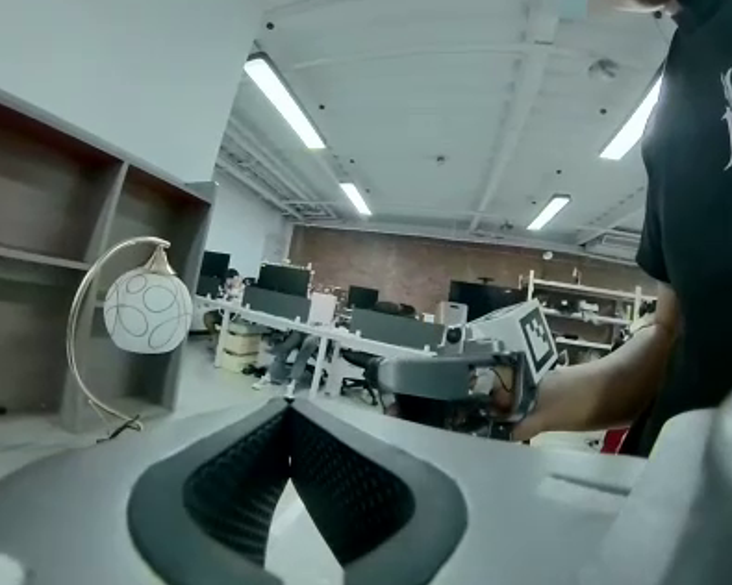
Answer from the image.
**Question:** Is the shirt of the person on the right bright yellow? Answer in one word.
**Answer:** No

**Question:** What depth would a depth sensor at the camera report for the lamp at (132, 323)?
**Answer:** approx. 0.28 m

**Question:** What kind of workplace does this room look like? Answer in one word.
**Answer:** Office

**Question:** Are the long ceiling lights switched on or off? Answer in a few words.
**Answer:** Switched on

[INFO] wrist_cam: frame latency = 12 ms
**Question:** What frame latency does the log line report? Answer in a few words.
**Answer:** 12 ms

